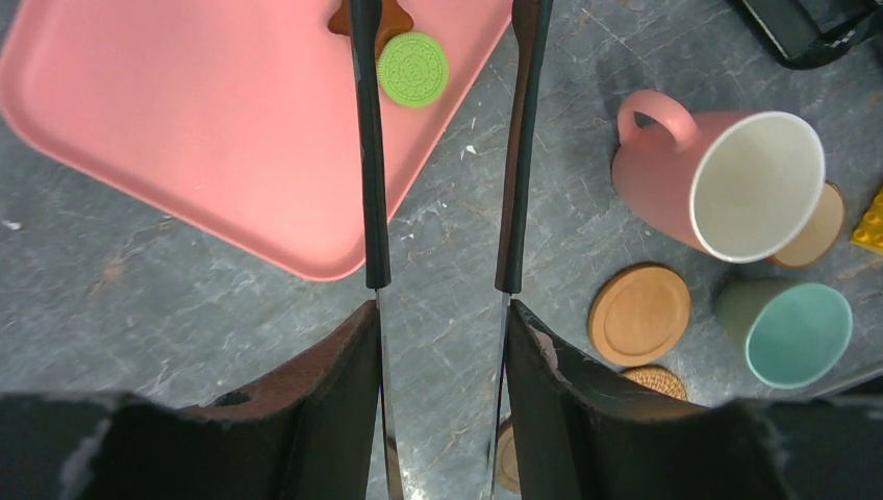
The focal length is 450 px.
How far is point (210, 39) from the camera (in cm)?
25.7
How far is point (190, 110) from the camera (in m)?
0.266
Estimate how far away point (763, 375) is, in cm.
34.7
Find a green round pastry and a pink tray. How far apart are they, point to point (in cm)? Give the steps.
Green round pastry: at (412, 65), depth ~ 27.4 cm
Pink tray: at (185, 98), depth ~ 26.4 cm
Gap in the image plane ~ 13.6 cm
Depth gap = 27.4 - 26.4 = 1.0 cm
Total distance = sqrt(gap in the image plane**2 + depth gap**2) = sqrt(13.6**2 + 1.0**2) = 13.6 cm
